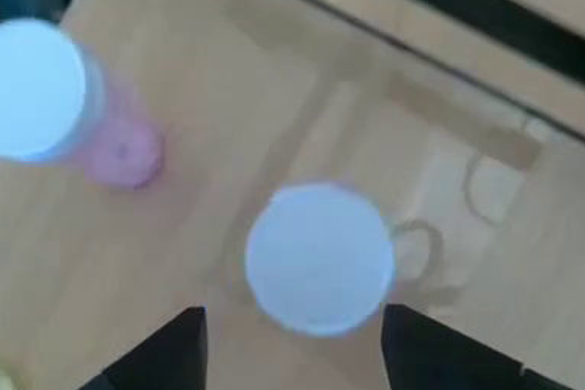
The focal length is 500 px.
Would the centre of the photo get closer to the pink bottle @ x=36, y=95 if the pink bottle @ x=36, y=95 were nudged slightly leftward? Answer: no
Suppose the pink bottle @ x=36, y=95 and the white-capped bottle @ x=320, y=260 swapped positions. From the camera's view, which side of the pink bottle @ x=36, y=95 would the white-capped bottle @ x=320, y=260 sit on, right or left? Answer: left
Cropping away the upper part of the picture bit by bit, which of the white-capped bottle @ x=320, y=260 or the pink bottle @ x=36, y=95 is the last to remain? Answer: the white-capped bottle
